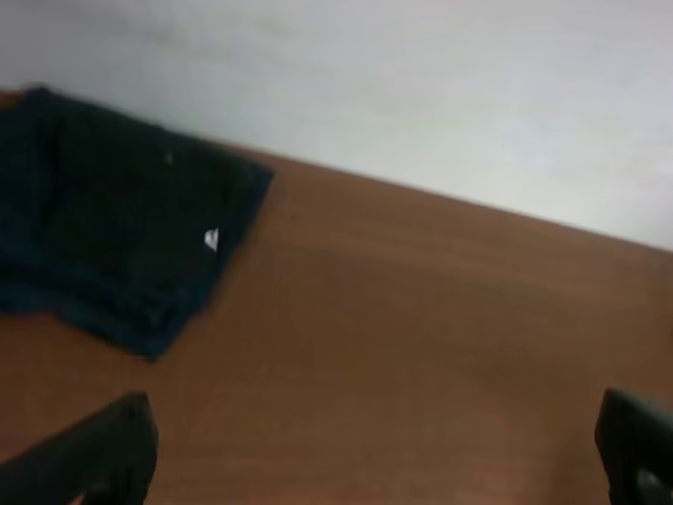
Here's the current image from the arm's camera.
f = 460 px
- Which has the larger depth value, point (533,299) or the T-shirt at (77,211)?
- point (533,299)
